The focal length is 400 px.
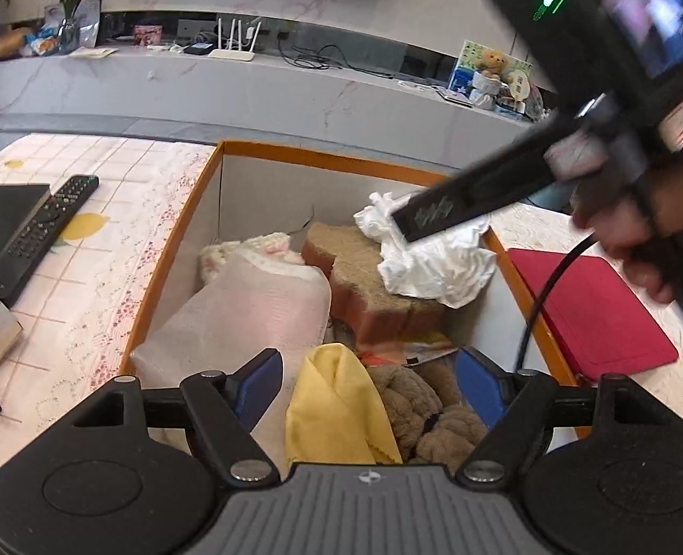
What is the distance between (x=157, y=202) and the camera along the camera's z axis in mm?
407

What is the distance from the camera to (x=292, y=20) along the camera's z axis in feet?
4.98

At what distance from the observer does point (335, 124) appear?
1.62 meters

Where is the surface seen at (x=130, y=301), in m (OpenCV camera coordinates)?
(-0.176, 0.021, 0.298)

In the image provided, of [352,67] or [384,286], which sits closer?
[384,286]

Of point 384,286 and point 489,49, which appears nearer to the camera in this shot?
point 384,286

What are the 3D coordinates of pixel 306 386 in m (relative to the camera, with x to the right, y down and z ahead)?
(-0.018, 0.054, 0.193)

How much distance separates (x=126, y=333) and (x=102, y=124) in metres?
1.62

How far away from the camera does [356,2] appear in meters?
1.47

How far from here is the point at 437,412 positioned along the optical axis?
221mm

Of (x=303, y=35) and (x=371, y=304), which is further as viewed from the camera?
(x=303, y=35)

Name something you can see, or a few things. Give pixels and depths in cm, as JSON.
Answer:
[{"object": "black remote", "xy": [43, 230], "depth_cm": 31.3}, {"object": "brown plush", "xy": [419, 410], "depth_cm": 21.6}, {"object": "orange-rimmed box", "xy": [323, 159], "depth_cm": 32.0}, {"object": "yellow cloth", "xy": [335, 405], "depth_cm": 19.0}, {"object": "crumpled white cloth", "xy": [436, 261], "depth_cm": 26.0}, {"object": "pink cloth", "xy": [256, 314], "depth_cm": 22.2}]

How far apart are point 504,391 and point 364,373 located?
124mm

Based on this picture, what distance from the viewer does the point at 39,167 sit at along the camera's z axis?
41.3cm

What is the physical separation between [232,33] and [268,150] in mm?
1595

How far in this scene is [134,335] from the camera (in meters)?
0.14

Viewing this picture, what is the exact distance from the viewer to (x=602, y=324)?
20.8cm

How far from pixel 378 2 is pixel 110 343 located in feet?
5.85
